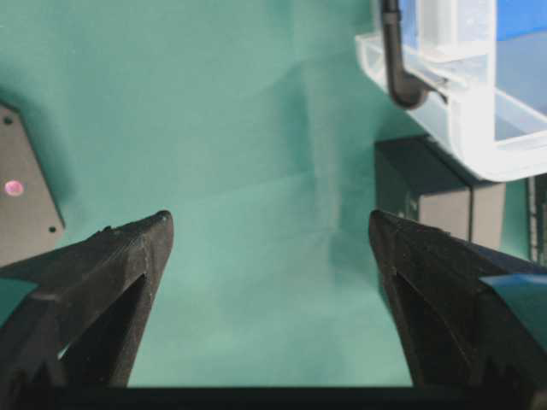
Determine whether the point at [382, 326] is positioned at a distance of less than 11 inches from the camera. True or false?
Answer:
False
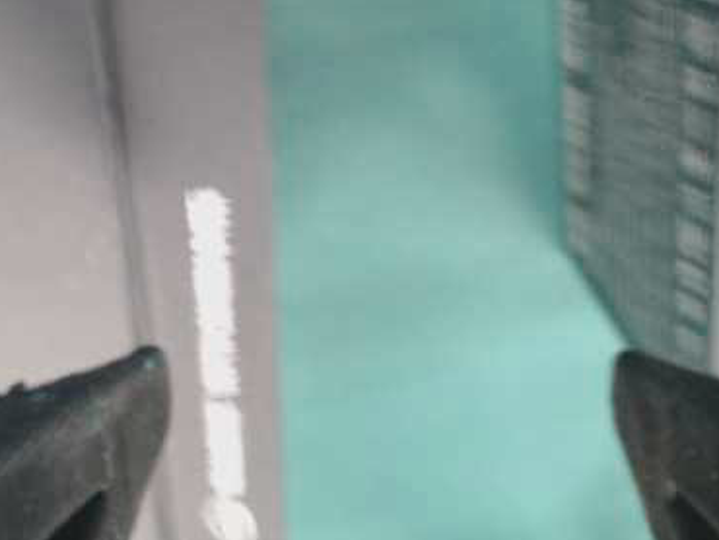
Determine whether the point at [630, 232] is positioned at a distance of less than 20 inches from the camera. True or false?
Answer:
True
